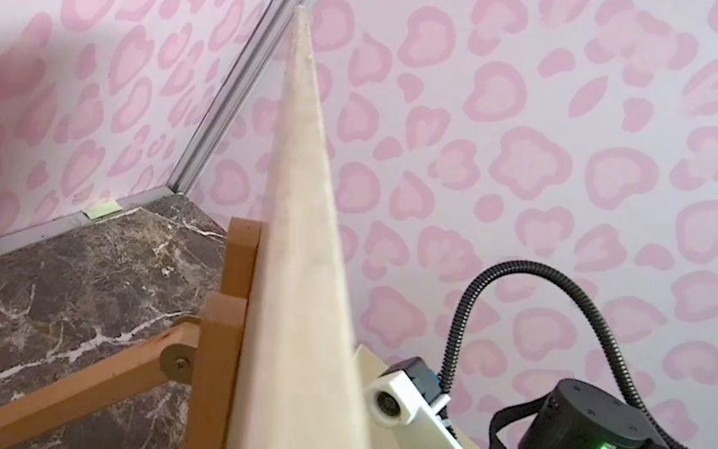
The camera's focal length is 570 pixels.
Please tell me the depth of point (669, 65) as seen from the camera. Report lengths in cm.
80.5 cm.

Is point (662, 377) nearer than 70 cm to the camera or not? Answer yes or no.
No.

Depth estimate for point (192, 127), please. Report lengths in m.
0.850 m.

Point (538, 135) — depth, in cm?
83.8 cm.

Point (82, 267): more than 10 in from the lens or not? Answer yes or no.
Yes.

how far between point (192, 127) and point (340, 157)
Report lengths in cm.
22.3 cm.

